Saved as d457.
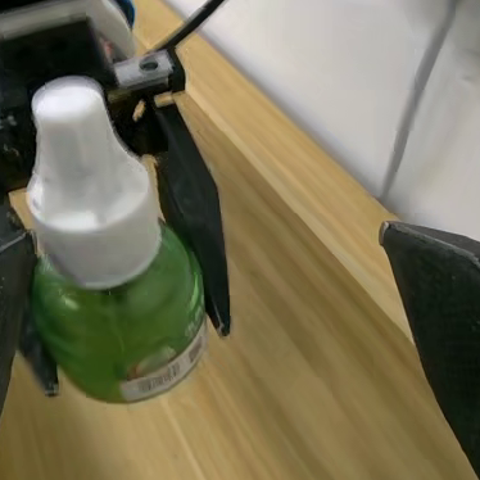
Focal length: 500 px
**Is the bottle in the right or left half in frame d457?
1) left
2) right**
1

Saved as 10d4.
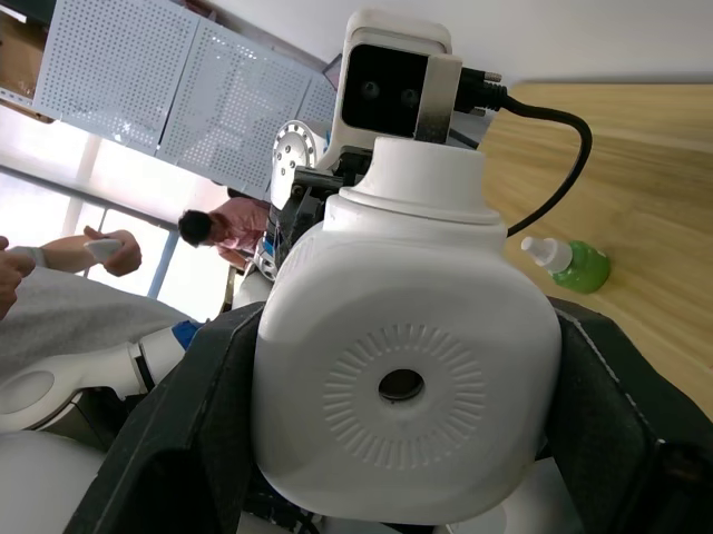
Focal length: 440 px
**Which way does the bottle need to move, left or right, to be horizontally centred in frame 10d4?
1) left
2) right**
1

